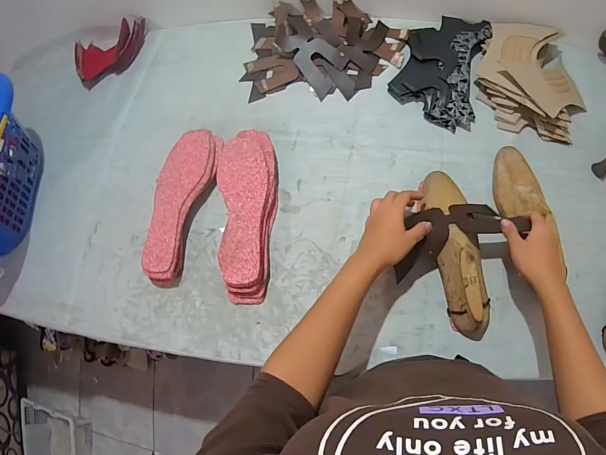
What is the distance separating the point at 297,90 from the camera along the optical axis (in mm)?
708

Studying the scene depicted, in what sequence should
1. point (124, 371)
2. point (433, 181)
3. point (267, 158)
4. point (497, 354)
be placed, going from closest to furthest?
point (497, 354)
point (433, 181)
point (267, 158)
point (124, 371)

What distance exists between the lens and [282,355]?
15.46 inches

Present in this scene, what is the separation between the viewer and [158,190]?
659mm

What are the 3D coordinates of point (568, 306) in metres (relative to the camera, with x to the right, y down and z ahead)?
(0.302, 0.091, 0.379)

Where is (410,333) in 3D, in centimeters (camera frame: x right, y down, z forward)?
(15.2, 15.3, 54.7)

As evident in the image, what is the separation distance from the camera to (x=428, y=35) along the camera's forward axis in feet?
2.214

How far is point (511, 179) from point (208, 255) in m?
0.495

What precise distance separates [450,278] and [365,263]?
0.449 feet

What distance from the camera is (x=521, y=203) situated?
1.732 feet

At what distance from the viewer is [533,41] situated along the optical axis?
1.979 feet

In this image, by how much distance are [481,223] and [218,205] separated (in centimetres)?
42.4

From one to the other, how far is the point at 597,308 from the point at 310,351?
0.463 m

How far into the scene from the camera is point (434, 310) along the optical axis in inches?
21.47

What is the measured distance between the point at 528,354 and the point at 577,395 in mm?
182

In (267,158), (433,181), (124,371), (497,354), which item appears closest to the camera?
(497,354)

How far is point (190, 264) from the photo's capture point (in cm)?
64.0

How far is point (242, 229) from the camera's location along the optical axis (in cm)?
59.7

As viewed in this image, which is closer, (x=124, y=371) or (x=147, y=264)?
(x=147, y=264)

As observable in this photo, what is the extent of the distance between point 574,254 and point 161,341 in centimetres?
68.5

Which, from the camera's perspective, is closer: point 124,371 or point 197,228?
point 197,228

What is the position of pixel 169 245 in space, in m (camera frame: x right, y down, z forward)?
(-0.216, 0.024, 0.614)
